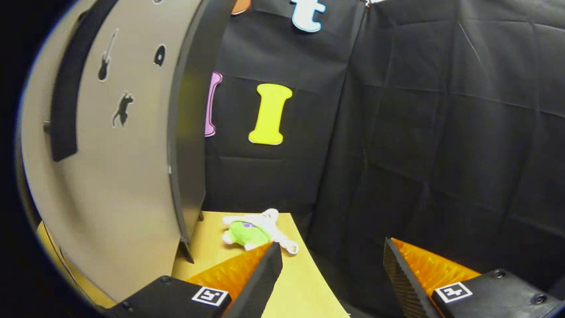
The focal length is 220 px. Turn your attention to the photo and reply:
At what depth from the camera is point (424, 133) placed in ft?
1.875

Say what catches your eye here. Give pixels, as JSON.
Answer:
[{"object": "open door", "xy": [123, 170]}]

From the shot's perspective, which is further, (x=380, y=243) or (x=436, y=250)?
(x=380, y=243)

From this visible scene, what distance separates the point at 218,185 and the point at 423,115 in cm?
84.2

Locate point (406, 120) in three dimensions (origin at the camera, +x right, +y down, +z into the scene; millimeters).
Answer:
(425, -152, 630)

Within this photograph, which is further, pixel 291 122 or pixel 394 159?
pixel 291 122

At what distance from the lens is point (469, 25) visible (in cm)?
35.7

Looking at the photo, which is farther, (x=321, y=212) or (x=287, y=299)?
(x=321, y=212)

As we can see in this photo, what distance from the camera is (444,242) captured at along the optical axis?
491 mm

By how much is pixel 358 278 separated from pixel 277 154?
0.751 m

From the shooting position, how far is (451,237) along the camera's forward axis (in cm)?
47.2

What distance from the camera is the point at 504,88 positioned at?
1.042ft

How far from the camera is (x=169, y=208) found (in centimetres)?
37.1

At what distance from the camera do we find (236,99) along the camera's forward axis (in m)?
0.776

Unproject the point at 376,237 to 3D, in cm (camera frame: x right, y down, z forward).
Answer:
(35.6, 36.3, 73.2)

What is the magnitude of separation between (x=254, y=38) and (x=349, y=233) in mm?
1022

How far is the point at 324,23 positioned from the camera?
2.476ft

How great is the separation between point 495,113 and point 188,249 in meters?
0.961
